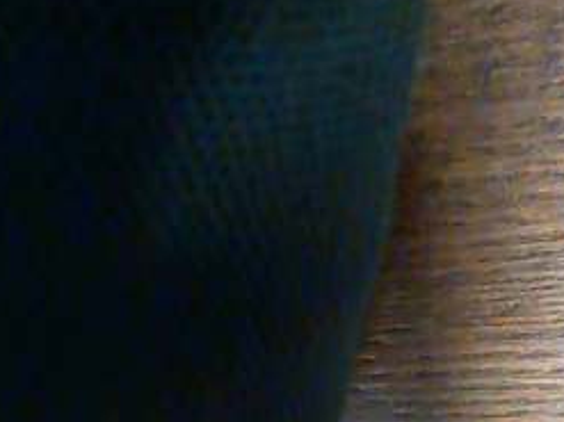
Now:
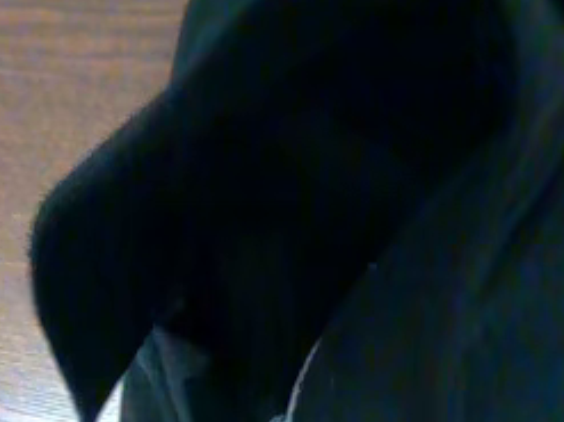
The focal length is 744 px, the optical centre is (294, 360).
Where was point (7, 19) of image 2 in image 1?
out of view
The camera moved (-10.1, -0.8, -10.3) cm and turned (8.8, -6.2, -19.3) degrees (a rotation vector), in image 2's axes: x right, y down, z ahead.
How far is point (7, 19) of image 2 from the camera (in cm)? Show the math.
Same point in image 1: out of view, so can't triangulate
Estimated depth ≈ 27.4 cm
